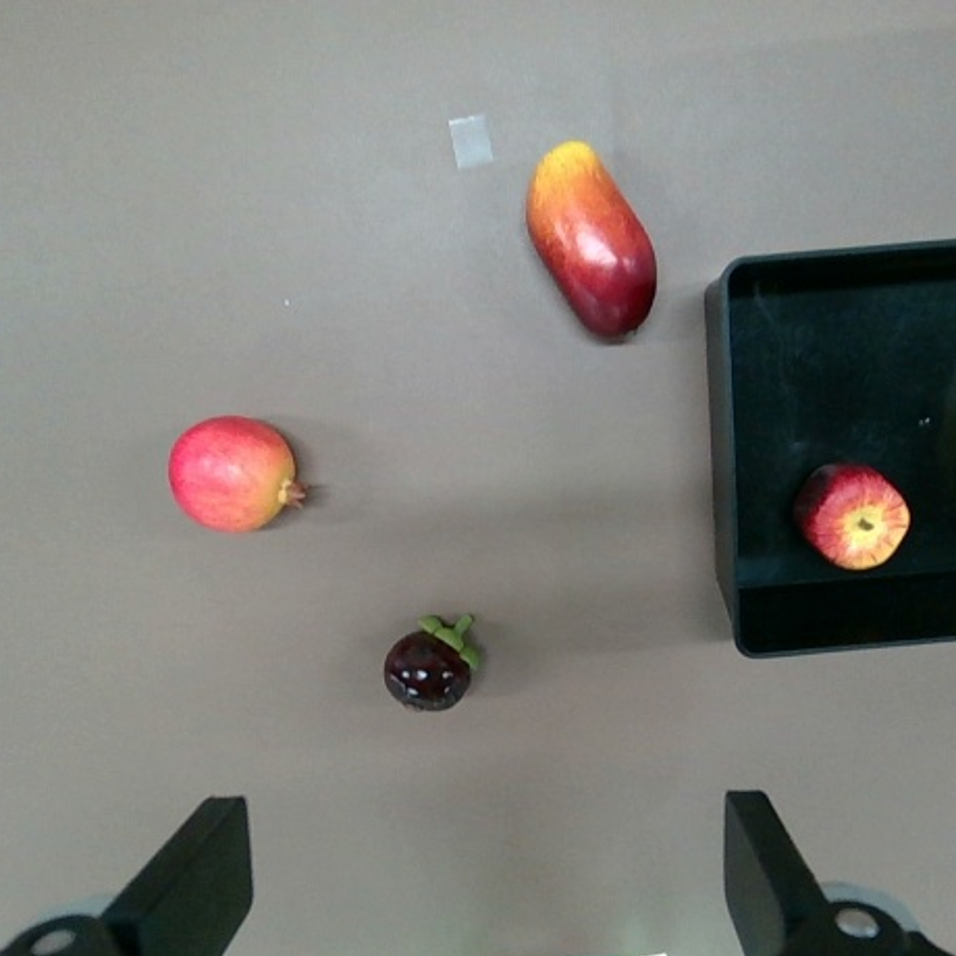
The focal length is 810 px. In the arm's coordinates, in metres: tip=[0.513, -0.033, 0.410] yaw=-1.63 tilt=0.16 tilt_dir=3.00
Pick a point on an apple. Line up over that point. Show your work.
Apple: at (853, 514)
Spot straight below the gripper: (536, 448)
Offset right in the image ≈ 0.205 m
Offset up in the image ≈ -0.036 m
Image right, in the arm's axes = (cos(yaw), sin(yaw)) = (cos(-1.63), sin(-1.63)) = (-0.059, -0.998)
Image up, in the arm's axes = (-sin(yaw), cos(yaw)) = (0.998, -0.059)
Move = offset right × image right + offset up × image up = 0.205 × (-0.059, -0.998) + (-0.036) × (0.998, -0.059) = (-0.048, -0.202) m
New position = tip + move = (0.513, -0.033) + (-0.048, -0.202) = (0.465, -0.235) m
Distance to move = √((-0.048)² + (-0.202)²) = 0.208 m
Already lined up (within 0.02 m)? 0.208 ≥ 0.02, so no
